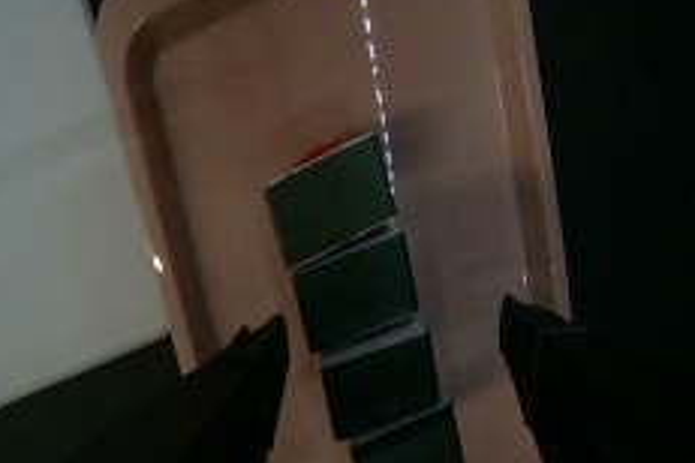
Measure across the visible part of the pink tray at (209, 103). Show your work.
Real span ≈ 15.2 cm
Edge pixels: (170, 317), (558, 219)
Span in the image = √((558 - 170)² + (317 - 219)²) = 400 px
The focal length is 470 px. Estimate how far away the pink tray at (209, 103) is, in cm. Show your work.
Distance = focal length · real span / span in the image = 470 · 15.2 / 400 = 17.9 cm
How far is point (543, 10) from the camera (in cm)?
18.2
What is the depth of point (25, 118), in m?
0.164
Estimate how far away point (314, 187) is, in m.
0.153
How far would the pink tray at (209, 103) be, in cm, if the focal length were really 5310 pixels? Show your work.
Distance = focal length · real span / span in the image = 5310 · 15.2 / 400 = 201.8 cm
